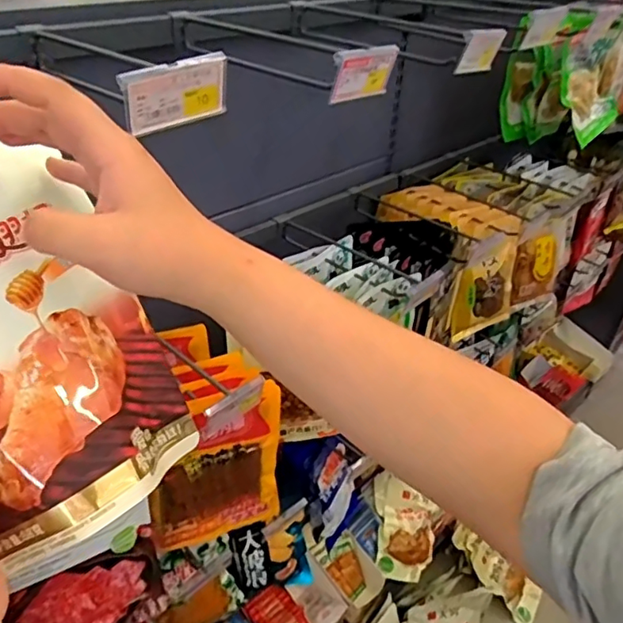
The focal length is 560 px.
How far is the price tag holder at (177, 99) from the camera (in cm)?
40.0
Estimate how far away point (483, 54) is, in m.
0.61
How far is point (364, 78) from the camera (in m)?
0.51
